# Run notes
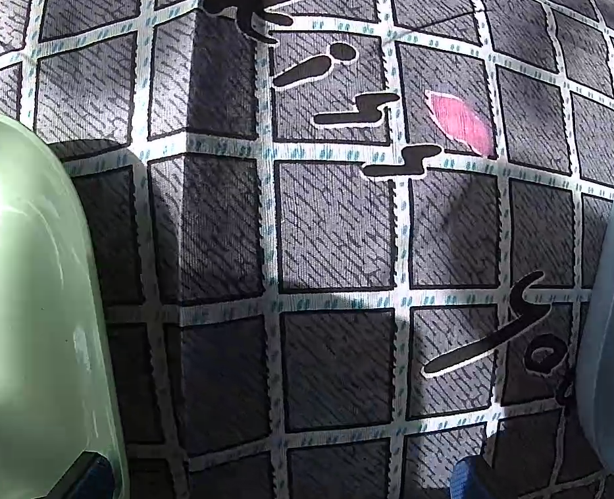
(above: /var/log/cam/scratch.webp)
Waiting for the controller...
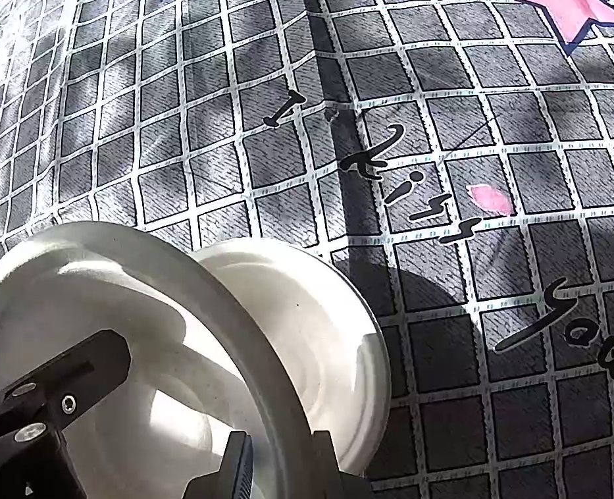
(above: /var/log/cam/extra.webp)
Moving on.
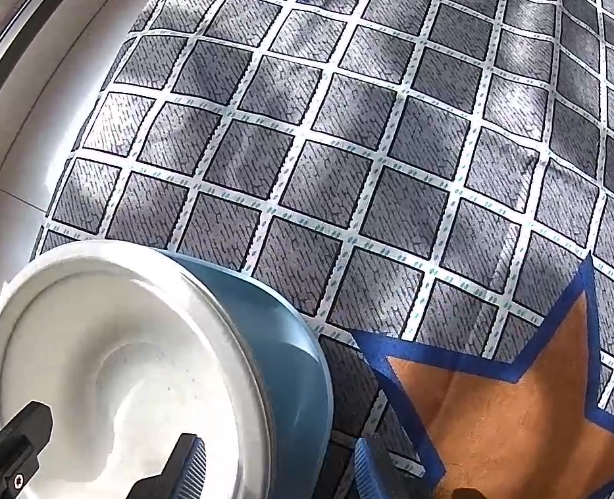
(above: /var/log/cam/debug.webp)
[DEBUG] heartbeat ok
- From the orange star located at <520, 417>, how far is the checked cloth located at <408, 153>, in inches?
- 5 inches
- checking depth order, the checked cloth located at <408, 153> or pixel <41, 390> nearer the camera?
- pixel <41, 390>
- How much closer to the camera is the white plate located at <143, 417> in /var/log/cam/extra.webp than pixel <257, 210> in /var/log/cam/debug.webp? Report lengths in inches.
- 3 inches
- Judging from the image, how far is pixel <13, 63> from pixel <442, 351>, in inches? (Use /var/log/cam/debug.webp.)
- 42 inches
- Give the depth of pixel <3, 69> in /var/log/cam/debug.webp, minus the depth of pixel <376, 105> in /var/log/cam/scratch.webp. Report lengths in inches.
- 23 inches
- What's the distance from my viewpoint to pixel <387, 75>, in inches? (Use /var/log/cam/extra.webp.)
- 9 inches
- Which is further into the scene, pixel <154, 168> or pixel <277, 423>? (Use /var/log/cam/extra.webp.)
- pixel <154, 168>
